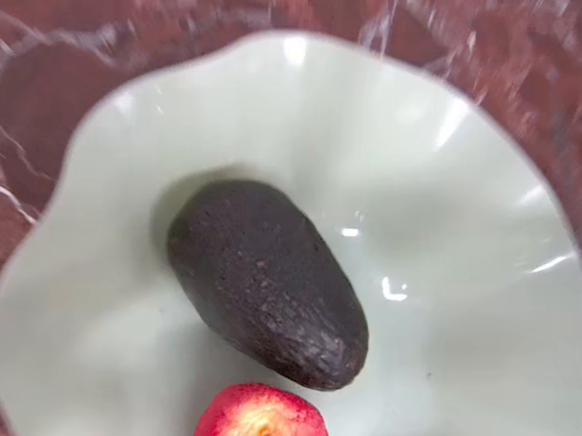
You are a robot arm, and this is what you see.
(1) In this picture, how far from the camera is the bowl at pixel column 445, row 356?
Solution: It's about 10.4 inches away.
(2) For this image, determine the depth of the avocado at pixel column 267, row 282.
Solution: I'd say 8.0 inches.
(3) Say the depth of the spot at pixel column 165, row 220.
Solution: Its depth is about 8.8 inches.
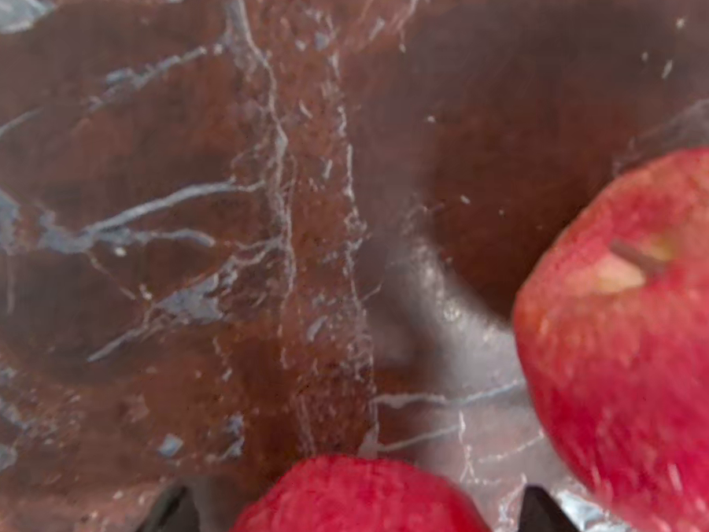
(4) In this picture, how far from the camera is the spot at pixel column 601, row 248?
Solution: It's about 3.1 inches away.
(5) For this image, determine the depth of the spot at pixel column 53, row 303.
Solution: I'd say 3.6 inches.
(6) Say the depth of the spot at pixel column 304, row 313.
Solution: Its depth is about 4.0 inches.
